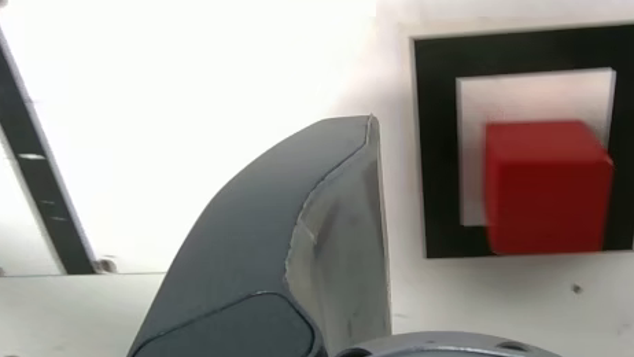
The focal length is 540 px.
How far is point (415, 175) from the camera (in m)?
0.24
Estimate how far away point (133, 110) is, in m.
0.23
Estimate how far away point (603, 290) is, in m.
0.26
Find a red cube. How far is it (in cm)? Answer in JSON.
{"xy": [548, 170], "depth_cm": 19.2}
